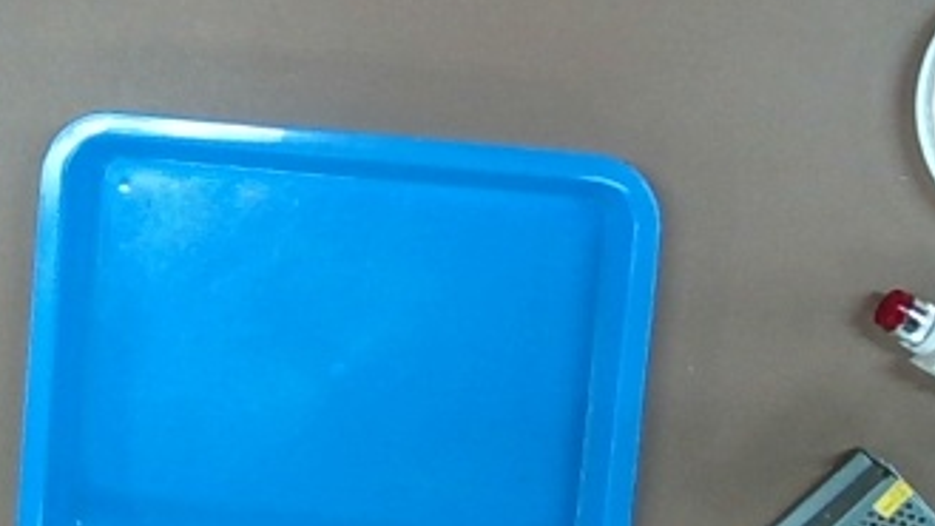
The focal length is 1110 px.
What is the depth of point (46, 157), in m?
0.598
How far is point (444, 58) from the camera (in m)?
0.619
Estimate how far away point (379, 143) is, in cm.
59.3
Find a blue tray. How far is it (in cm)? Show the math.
Position in the image: (339, 365)
Opposite edges: (32, 347), (641, 402)
Apparent span = √((641 - 32)² + (402 - 347)²) = 611 px
Physical span ≈ 33.4 cm
Depth = focal length · physical span / apparent span = 1110 · 33.4 / 611 = 60.7 cm
